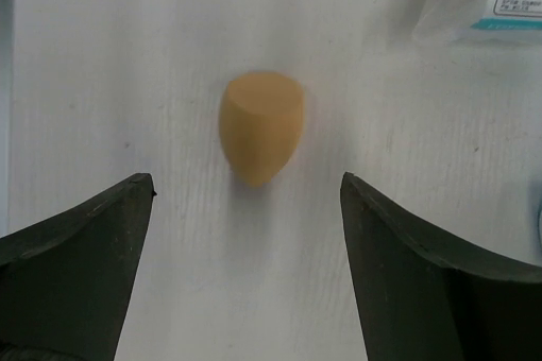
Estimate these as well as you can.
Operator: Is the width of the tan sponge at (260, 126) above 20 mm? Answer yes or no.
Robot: yes
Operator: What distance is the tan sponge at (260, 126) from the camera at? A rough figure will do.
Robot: 18 cm
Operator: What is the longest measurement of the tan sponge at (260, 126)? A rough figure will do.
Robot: 6 cm
